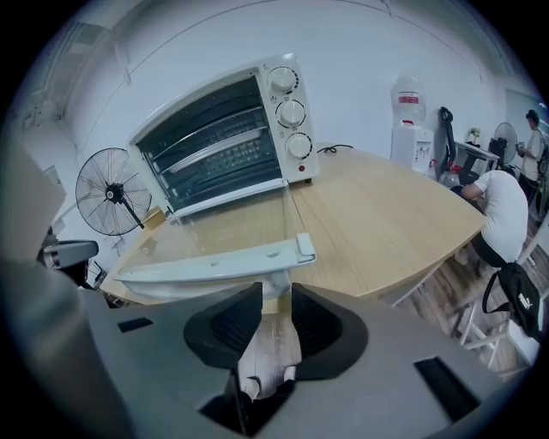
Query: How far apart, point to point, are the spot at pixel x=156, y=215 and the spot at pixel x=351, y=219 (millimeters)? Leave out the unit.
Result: 577
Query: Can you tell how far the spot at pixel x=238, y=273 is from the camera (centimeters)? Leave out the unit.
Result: 10.5
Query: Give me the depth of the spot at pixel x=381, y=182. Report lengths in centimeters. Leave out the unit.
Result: 24.0
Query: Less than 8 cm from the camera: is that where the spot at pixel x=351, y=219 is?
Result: nope
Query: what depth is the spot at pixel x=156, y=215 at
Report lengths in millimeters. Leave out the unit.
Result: 370
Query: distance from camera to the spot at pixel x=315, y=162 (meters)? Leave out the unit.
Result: 0.253
